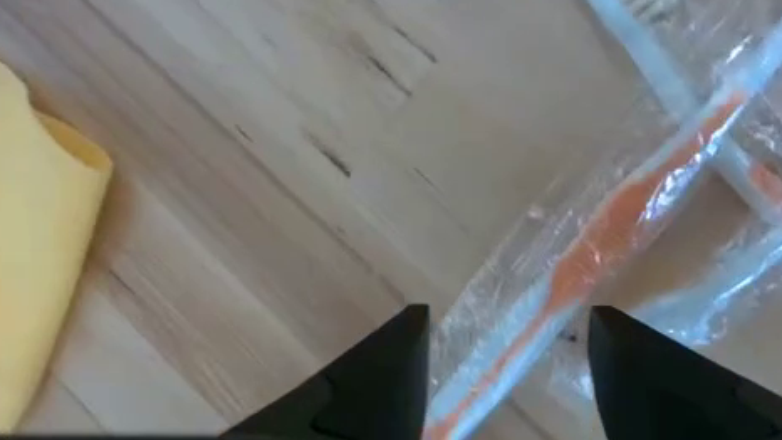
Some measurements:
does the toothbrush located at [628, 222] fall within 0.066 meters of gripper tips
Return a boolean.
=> true
